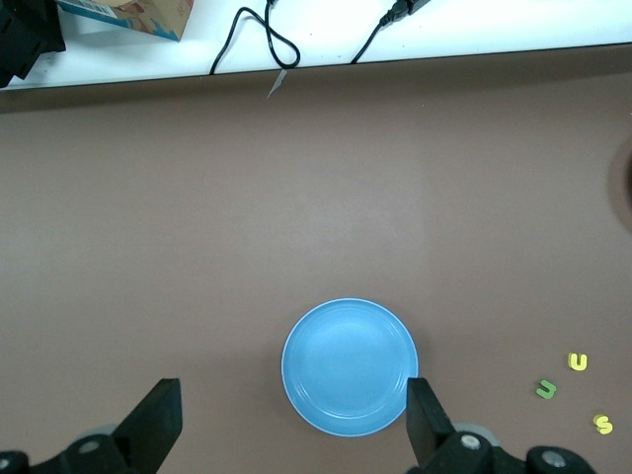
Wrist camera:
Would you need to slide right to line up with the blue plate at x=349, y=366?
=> Yes.
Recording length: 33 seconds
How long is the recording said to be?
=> 33 seconds
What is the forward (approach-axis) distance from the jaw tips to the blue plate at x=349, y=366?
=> 395 millimeters.
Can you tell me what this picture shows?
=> A round blue plate and three small coloured letters lie on a plain brownish surface, with dark gripper parts at the bottom and cables and a box along the top edge.
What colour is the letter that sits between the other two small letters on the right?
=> The middle letter is green.
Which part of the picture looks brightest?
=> The white strip along the top.
